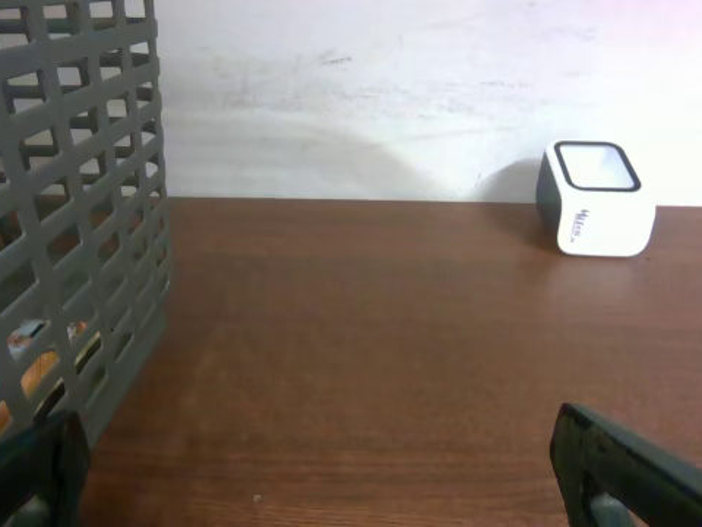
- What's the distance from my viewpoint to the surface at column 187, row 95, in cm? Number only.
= 58
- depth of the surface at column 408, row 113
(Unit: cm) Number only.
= 58
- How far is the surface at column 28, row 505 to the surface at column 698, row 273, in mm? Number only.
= 573
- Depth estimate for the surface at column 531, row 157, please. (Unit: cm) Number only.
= 61
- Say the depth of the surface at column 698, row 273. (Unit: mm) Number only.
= 487
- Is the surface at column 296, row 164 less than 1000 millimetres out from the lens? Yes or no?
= Yes
